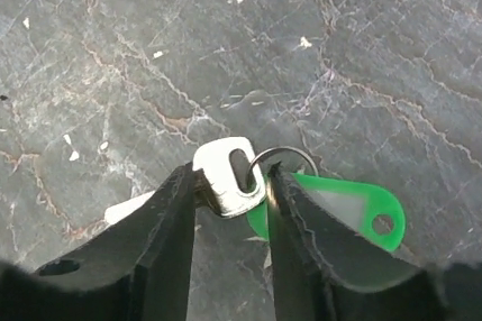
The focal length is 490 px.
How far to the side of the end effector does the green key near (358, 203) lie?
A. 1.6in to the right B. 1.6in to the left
A
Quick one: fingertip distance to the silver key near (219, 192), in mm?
9mm
